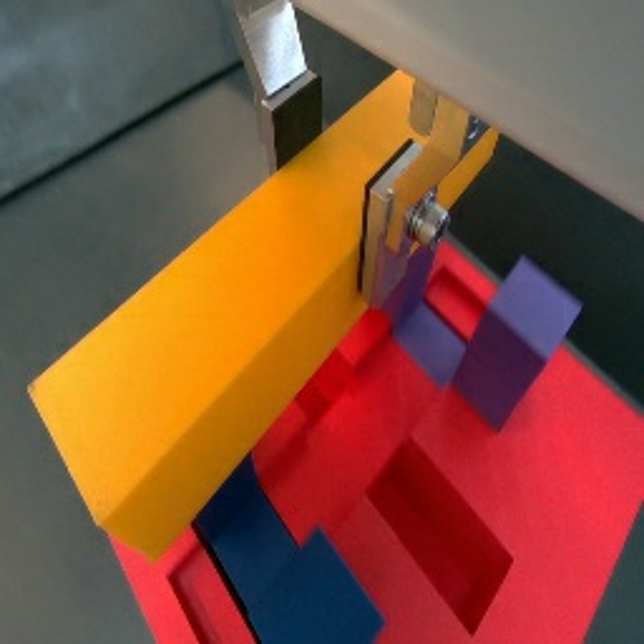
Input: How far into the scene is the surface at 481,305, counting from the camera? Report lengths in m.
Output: 0.244 m
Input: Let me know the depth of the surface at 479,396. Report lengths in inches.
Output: 7.9 in
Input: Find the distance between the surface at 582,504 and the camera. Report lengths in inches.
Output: 7.4 in
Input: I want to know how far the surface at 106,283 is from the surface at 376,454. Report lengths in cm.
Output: 23.4 cm
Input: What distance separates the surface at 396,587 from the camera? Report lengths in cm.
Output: 17.1 cm
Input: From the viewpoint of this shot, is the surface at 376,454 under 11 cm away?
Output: No
